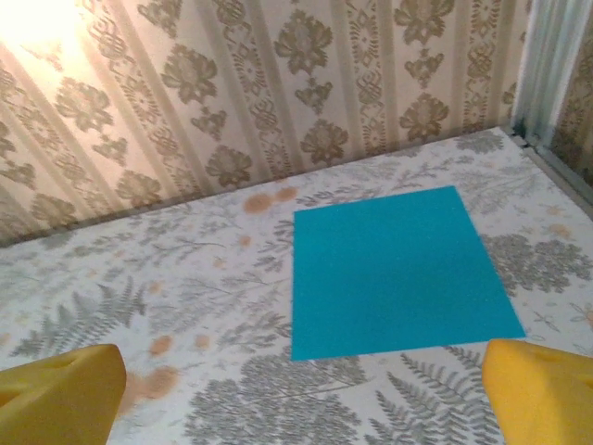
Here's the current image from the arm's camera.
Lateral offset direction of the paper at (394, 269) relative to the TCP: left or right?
right

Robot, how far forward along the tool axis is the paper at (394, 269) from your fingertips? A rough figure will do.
roughly 24 cm

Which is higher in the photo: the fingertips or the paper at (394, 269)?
the paper at (394, 269)

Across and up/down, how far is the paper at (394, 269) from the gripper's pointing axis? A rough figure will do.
right by 10 cm; down by 13 cm

